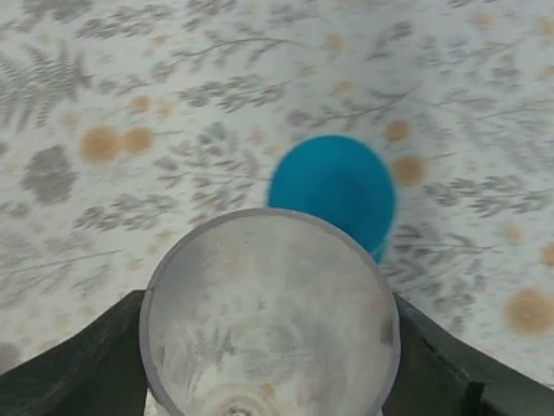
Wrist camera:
<question>So how far away from us is the spot at pixel <59, 371> in this picture? Measure in meters. Leave out the unit.</question>
<answer>0.091</answer>
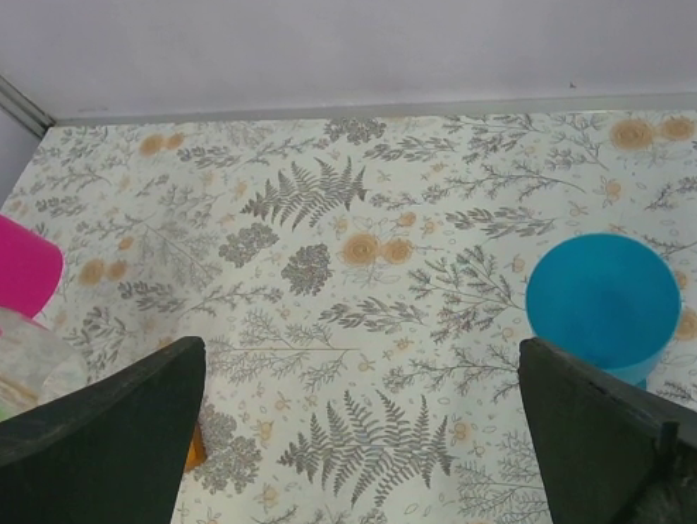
<question>So how far away from us is the spot at pixel <570, 230> in this picture? Measure in meters. Leave out the unit.</question>
<answer>0.512</answer>
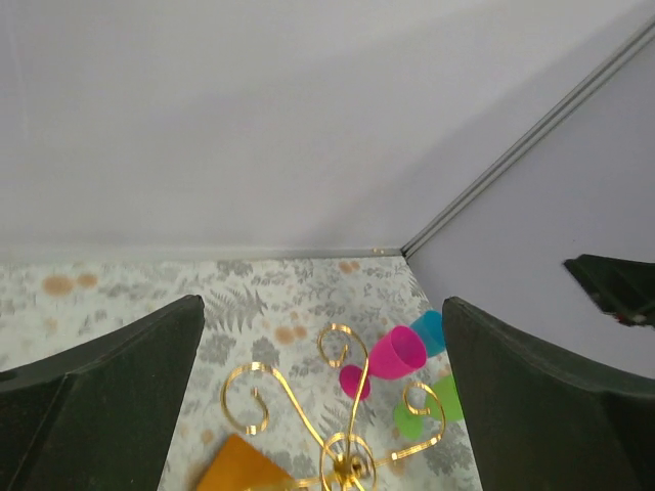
<question>So how far away from us is the spot at pixel <328, 271> in this picture? Measure in meters. Leave out the unit.</question>
<answer>0.970</answer>
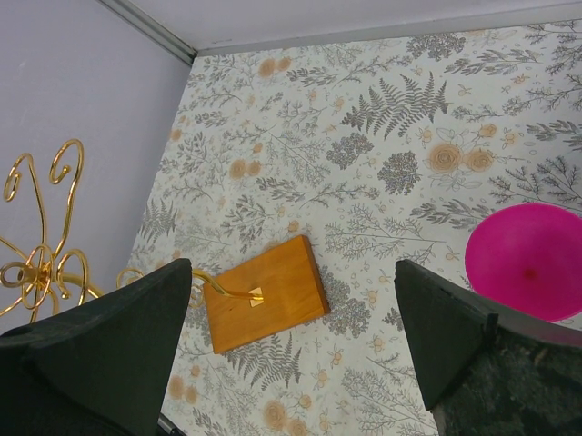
<question>So how far away from us is the spot at pixel <116, 269> in this picture? Measure in meters. Leave out the unit.</question>
<answer>0.828</answer>
